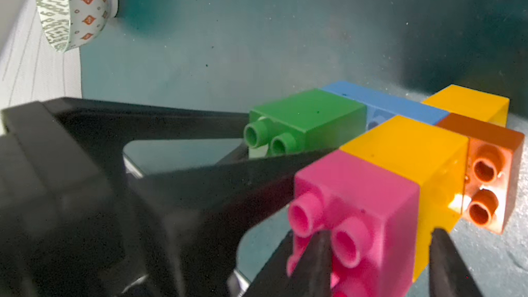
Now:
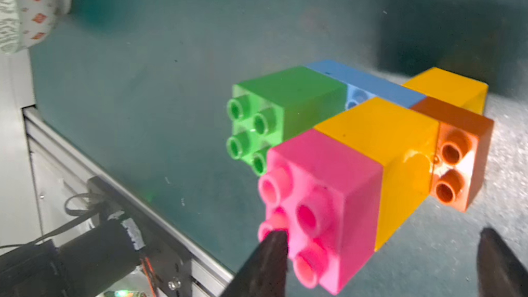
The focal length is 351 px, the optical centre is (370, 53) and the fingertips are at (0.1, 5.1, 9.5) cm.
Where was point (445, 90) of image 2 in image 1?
[468, 106]
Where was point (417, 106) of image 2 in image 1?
[442, 123]
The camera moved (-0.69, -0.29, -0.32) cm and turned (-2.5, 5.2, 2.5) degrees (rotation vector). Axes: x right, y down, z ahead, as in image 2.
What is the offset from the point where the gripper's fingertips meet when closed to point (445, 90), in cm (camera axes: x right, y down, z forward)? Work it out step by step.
In image 1: (468, 106)
Lens distortion: small
Without the rotation = (468, 106) rotated by (2.5, -5.2, -2.5) degrees = (436, 86)
Disparity in x = 436 − 445 = -9 px, too small to triangulate
Depth by eye ≈ 17.1 cm
Right of the camera = (x − centre x) × depth / focal length = (445 − 370) × 17.1 / 351 = 3.7 cm
Down from the camera = (y − centre y) × depth / focal length = (90 − 53) × 17.1 / 351 = 1.8 cm
From the fingertips = (right, down, depth) − fingertips = (3.7, 1.8, 17.1) − (0.1, 5.1, 9.5) = (3.6, -3.3, 7.6) cm
Would the fingertips close on that exact spot? no
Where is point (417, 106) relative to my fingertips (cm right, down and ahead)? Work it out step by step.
In image 1: (442, 123)
Lens distortion: small
Without the rotation = (442, 123) rotated by (2.5, -5.2, -2.5) degrees = (411, 104)
Disparity in x = 411 − 417 = -6 px, too small to triangulate
Depth by eye ≈ 14.9 cm
Right of the camera = (x − centre x) × depth / focal length = (417 − 370) × 14.9 / 351 = 2.0 cm
Down from the camera = (y − centre y) × depth / focal length = (106 − 53) × 14.9 / 351 = 2.2 cm
From the fingertips = (right, down, depth) − fingertips = (2.0, 2.2, 14.9) − (0.1, 5.1, 9.5) = (1.9, -2.9, 5.4) cm
Would the fingertips close on that exact spot? no
